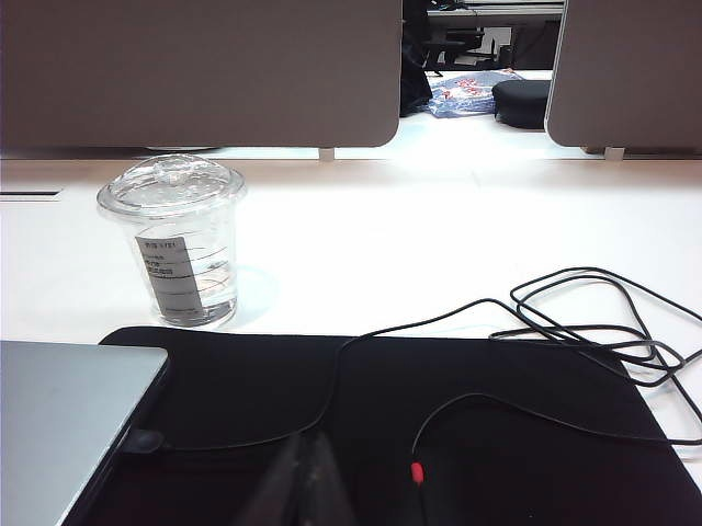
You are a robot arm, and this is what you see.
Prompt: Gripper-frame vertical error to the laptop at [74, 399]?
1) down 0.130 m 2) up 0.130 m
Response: 1) down 0.130 m

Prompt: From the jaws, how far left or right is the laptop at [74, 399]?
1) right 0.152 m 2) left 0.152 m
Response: 2) left 0.152 m

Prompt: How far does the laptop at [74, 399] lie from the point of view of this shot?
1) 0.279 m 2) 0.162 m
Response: 1) 0.279 m

